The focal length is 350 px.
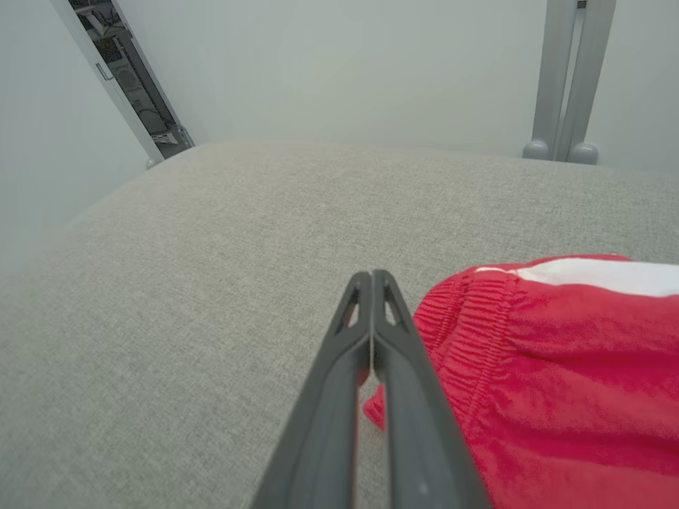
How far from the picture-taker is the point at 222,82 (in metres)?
0.83

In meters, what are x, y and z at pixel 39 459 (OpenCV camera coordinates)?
(-0.177, 0.121, 0.206)

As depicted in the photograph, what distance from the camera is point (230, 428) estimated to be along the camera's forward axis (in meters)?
0.18

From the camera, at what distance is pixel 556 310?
0.13 metres

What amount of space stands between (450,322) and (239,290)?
0.535 ft

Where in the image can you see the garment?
[614, 367]

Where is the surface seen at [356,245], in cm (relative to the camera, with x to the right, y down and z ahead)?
(1.2, -0.7, 26.3)

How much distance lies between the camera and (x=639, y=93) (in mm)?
427

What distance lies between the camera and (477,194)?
0.920 feet

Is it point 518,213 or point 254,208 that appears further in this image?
point 254,208

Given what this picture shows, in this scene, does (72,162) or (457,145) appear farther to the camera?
(72,162)

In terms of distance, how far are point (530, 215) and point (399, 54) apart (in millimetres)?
445

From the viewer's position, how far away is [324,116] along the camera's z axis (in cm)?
74.3

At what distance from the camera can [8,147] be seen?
0.64m

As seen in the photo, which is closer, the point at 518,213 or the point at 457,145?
the point at 518,213

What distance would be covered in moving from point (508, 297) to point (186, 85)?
1.01 meters

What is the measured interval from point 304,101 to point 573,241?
2.145 feet

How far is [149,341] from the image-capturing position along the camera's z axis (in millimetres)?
245
